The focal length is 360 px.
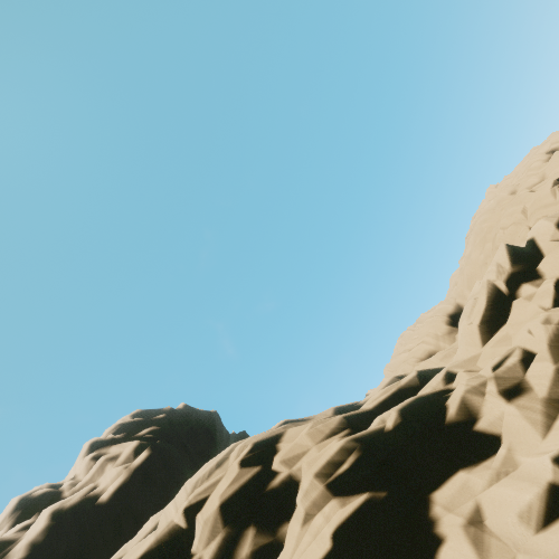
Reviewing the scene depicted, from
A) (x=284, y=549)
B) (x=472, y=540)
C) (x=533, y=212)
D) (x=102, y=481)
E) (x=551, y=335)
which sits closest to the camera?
(x=472, y=540)

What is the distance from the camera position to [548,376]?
9288 mm

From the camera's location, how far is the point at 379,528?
8.63 metres

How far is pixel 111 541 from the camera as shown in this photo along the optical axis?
2477 centimetres

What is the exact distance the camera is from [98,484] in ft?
98.3

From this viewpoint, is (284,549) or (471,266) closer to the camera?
(284,549)

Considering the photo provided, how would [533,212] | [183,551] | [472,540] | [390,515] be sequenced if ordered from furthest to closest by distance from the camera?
1. [533,212]
2. [183,551]
3. [390,515]
4. [472,540]

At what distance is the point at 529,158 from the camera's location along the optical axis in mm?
27299

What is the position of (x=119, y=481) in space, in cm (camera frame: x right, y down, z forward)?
(-1286, 1636, 2825)

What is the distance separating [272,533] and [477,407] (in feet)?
23.8

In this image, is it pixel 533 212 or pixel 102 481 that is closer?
pixel 533 212

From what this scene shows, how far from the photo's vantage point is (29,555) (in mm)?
23999

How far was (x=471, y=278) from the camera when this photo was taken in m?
25.2

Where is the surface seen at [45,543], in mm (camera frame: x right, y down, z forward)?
(-16542, 18826, 24758)

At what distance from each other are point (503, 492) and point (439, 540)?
1814 mm

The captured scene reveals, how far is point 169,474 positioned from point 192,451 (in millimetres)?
9461

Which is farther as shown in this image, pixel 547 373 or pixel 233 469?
pixel 233 469

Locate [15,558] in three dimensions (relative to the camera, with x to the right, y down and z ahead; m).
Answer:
(-17.89, 19.02, 23.73)

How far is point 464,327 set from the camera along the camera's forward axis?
45.1ft

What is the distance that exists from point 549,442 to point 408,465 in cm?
349

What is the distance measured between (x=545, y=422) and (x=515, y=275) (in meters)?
6.67

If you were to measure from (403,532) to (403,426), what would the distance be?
289 cm

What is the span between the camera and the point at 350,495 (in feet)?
31.1
